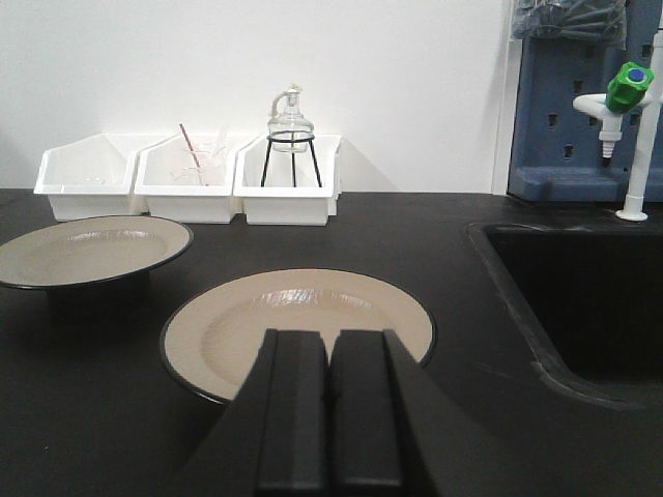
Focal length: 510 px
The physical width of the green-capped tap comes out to 3.8 centimeters.
